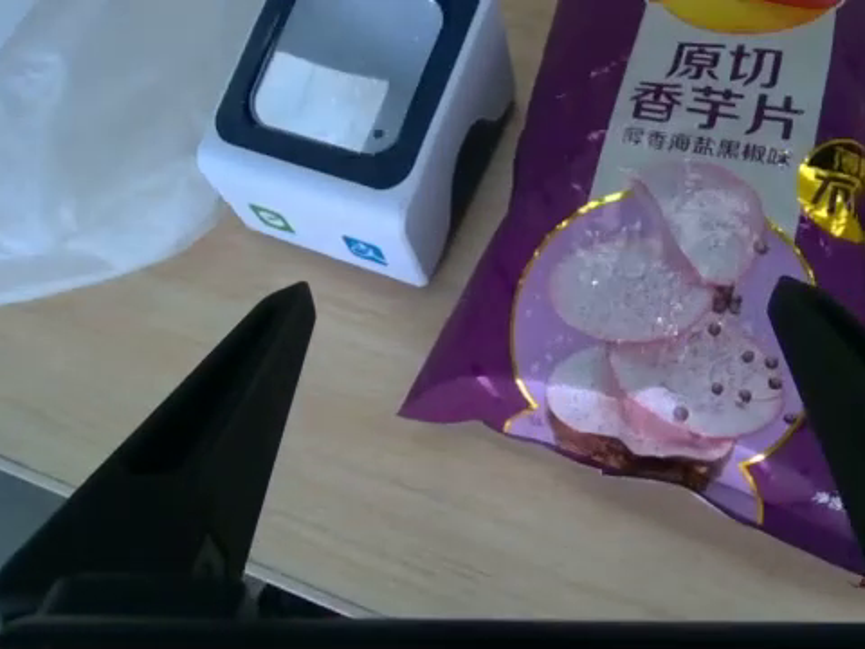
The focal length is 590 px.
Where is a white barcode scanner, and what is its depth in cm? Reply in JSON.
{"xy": [350, 143], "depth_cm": 22.3}
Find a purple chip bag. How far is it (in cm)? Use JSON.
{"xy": [710, 152], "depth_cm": 19.6}
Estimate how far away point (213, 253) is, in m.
0.279
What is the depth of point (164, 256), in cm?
26.6
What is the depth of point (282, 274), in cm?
27.3
